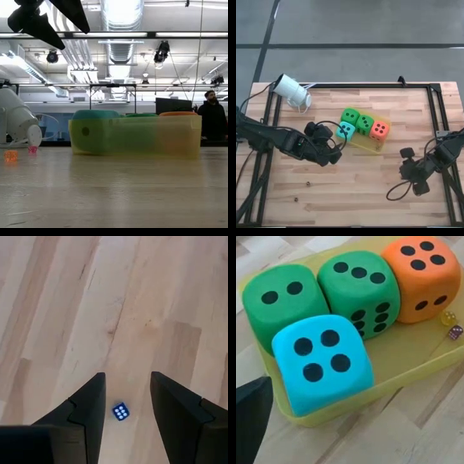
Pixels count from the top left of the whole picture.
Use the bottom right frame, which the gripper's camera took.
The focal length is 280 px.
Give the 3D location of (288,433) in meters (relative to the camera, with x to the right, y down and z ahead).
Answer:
(-0.065, 0.089, 0.299)

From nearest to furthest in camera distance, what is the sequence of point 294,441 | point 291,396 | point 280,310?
point 291,396, point 280,310, point 294,441

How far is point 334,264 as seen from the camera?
1.005 feet

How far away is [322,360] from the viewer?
0.242 m

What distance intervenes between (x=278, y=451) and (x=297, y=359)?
0.112 metres

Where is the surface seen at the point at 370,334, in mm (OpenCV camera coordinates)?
(24, -20, 338)

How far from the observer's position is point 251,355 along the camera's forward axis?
34.2 cm

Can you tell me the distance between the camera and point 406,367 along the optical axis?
13.25 inches

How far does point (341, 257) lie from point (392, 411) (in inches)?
7.21

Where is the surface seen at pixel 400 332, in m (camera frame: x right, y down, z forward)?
(0.066, -0.023, 0.358)

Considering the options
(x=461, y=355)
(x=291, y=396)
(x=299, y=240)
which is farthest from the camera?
(x=299, y=240)

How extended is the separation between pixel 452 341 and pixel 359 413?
0.152 m

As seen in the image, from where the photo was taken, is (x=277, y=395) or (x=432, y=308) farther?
(x=432, y=308)

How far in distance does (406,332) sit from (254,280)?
0.194 m

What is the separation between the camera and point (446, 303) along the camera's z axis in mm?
343

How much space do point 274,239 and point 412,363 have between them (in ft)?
0.978

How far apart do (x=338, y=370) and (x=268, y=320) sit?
0.289ft

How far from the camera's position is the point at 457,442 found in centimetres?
29.7

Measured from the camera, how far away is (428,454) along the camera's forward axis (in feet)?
0.956

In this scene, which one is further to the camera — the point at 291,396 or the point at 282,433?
the point at 282,433

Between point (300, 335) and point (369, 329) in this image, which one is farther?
point (369, 329)

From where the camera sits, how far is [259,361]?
338 mm

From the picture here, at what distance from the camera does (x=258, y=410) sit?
0.094 metres
